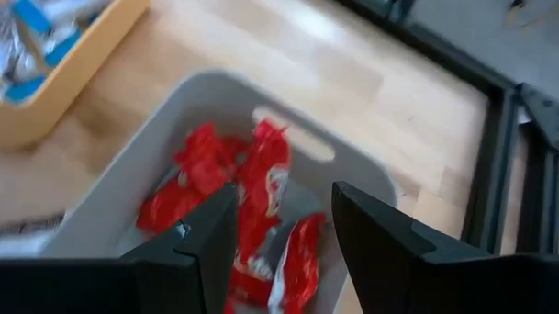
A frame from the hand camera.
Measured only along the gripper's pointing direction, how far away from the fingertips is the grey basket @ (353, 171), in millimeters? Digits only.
70
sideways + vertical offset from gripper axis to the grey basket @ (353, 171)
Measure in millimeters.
right by 44, down by 22
